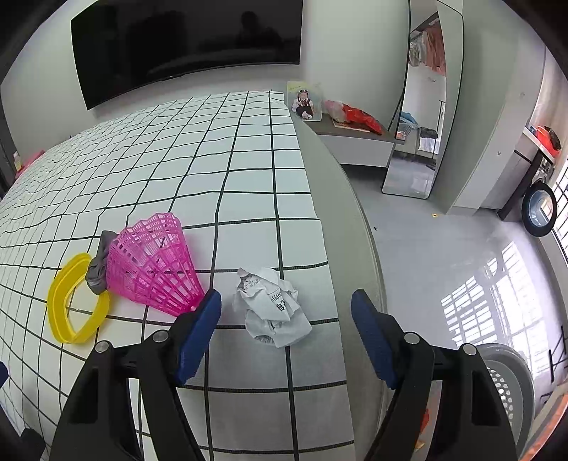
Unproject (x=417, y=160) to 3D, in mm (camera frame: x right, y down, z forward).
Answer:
(853, -525, 1150)

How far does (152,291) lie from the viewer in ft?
0.339

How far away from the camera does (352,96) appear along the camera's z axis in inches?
40.73

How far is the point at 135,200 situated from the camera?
18.3 cm

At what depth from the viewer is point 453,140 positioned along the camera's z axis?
101.2cm

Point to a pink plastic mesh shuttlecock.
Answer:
(154, 264)

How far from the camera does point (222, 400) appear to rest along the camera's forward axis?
92 mm

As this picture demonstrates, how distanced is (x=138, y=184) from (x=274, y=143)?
0.552 feet

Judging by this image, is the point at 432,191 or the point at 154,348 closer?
the point at 154,348

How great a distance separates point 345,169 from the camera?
56.58 inches

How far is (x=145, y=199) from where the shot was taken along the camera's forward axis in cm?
18.3

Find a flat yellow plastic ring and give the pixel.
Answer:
[76,301]

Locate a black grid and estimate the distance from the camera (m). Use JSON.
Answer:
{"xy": [249, 160], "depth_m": 0.220}

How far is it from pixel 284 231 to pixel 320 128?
1087 mm

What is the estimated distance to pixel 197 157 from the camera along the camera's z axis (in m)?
0.227

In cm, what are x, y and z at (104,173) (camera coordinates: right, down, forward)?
(-25.9, -9.9, 22.2)

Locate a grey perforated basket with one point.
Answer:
(511, 383)

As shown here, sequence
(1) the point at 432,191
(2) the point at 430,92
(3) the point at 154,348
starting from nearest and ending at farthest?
(3) the point at 154,348
(2) the point at 430,92
(1) the point at 432,191

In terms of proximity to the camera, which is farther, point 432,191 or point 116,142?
point 432,191

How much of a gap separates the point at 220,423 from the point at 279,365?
0.050 meters

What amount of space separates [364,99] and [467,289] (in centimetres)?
127.2
